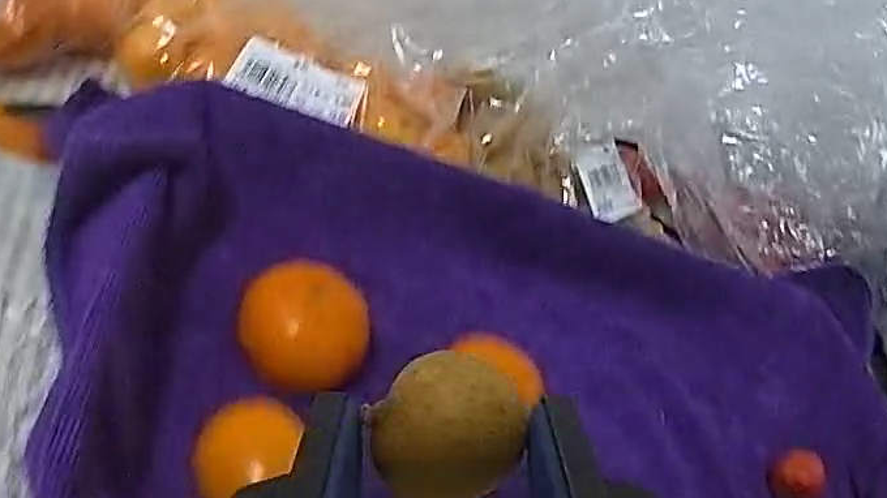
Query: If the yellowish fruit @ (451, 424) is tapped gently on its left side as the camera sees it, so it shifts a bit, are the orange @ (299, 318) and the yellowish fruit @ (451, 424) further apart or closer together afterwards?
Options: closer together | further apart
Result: further apart
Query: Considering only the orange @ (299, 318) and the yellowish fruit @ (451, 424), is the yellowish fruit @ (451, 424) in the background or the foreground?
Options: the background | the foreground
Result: the foreground
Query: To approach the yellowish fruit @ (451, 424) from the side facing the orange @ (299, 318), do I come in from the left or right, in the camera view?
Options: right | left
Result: left
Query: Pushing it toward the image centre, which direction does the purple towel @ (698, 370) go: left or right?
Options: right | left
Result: left
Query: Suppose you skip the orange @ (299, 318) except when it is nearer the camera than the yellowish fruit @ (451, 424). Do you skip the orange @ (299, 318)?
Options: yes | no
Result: yes
